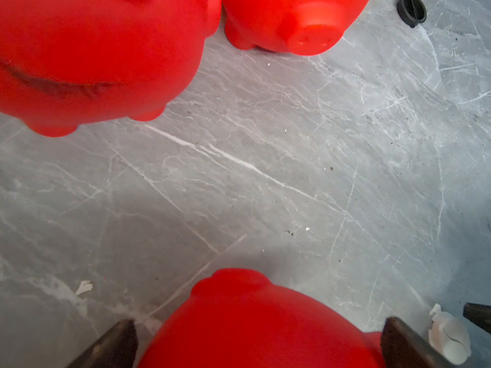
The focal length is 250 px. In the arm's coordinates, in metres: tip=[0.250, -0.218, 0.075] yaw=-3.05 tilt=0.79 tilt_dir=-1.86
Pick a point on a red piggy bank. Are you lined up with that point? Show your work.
Red piggy bank: pixel (69, 46)
Spot straight below the gripper: (261, 332)
Error right in the image ~ -0.069 m
Error up in the image ~ 0.087 m
Image right, in the arm's axes = (cos(yaw), sin(yaw)) = (cos(-3.05), sin(-3.05)) = (-0.996, -0.091)
Image up, in the arm's axes = (-sin(yaw), cos(yaw)) = (0.091, -0.996)
Move = error right * image right + error up * image up = -0.069 * (-0.996, -0.091) + 0.087 * (0.091, -0.996) = (0.077, -0.080) m
Goal = tip + move = (0.250, -0.218) + (0.077, -0.080) = (0.327, -0.298) m
Distance to move = sqrt(0.077**2 + (-0.080)**2) = 0.111 m
Lined up (within 0.02 m)? 0.111 >= 0.02, so no
